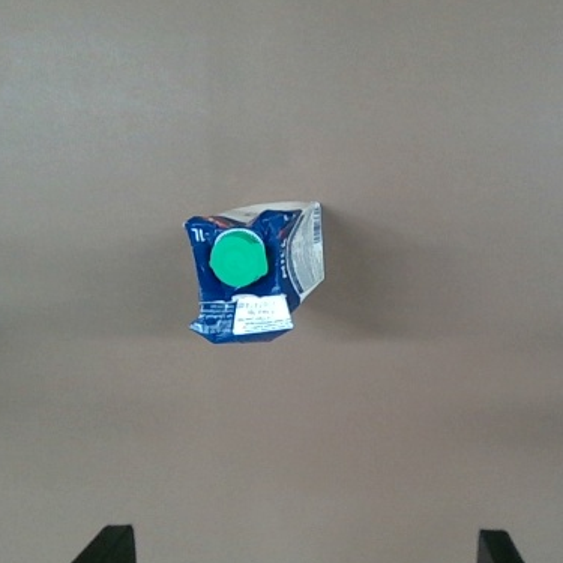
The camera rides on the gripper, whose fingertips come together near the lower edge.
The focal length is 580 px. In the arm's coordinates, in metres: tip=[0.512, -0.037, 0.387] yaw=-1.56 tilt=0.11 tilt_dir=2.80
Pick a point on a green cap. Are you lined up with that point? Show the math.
Green cap: at (237, 255)
Spot straight below the gripper: (351, 303)
Gap right in the picture ≈ -0.059 m
Gap up in the picture ≈ 0.064 m
Picture right, in the arm's axes = (cos(yaw), sin(yaw)) = (cos(-1.56), sin(-1.56)) = (0.011, -1.000)
Picture up, in the arm's axes = (-sin(yaw), cos(yaw)) = (1.000, 0.011)
Move = gap right × picture right + gap up × picture up = -0.059 × (0.011, -1.000) + 0.064 × (1.000, 0.011) = (0.063, 0.060) m
Target = tip + move = (0.512, -0.037) + (0.063, 0.060) = (0.575, 0.023) m
Length of the move = √(0.063² + 0.060²) = 0.087 m
Lined up (within 0.02 m)? 0.087 ≥ 0.02, so no
